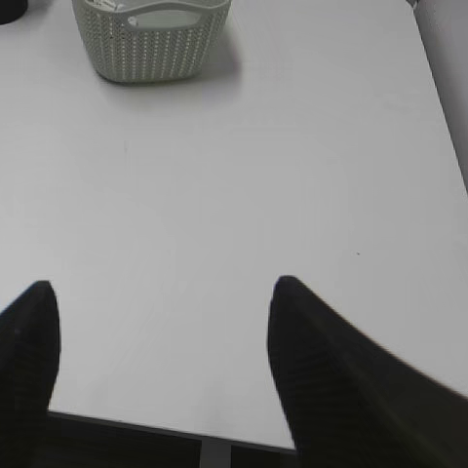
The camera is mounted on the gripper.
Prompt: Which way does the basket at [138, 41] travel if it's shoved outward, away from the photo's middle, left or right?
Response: left

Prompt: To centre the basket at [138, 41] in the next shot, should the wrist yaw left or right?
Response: left

